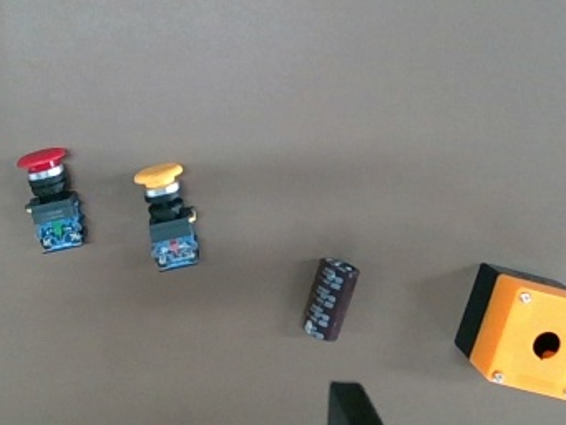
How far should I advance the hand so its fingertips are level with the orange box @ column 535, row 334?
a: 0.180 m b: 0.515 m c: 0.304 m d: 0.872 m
c

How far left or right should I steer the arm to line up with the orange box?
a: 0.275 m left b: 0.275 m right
b

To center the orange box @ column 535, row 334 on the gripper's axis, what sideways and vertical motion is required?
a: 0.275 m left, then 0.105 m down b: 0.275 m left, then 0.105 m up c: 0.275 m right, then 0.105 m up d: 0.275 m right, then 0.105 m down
d

